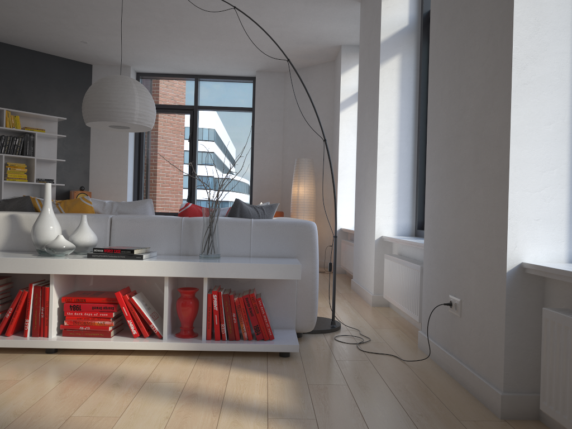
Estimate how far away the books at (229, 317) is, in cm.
272.7
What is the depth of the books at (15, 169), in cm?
678.1
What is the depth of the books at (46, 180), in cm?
701.3
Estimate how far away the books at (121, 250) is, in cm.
270.5
